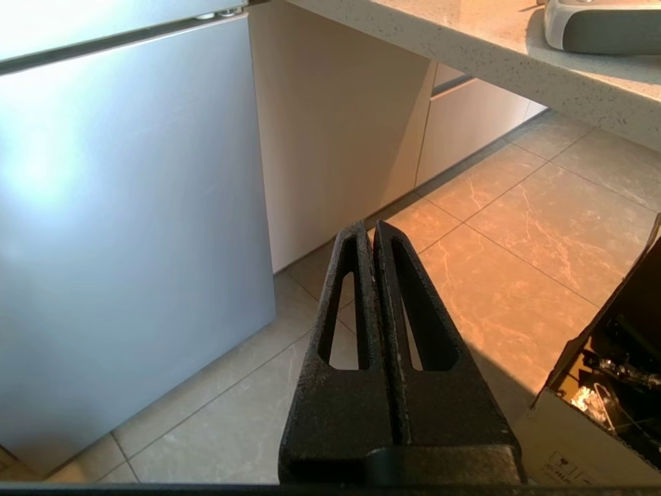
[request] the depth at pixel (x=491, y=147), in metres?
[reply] That's 1.779 metres.
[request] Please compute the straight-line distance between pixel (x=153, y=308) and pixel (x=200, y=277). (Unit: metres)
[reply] 0.104 metres
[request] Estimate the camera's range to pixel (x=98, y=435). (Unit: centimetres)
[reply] It's roughly 94.6 centimetres from the lens.
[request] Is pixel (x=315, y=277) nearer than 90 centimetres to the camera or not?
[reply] No.
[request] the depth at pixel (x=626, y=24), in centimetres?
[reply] Roughly 39.6 centimetres from the viewpoint.
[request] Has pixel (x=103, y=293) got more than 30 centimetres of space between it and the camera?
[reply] Yes.
